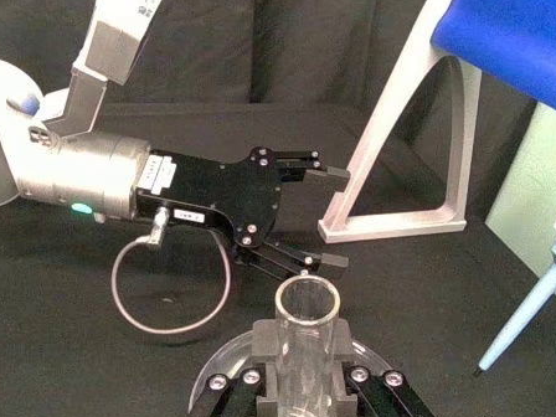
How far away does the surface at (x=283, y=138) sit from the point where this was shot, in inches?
About 27.3 in.
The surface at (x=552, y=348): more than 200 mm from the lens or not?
Yes.
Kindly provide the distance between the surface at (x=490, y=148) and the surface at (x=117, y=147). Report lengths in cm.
They're about 74.2 cm apart.
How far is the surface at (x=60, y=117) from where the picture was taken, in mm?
Around 279 mm.
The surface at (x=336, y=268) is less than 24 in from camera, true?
Yes.
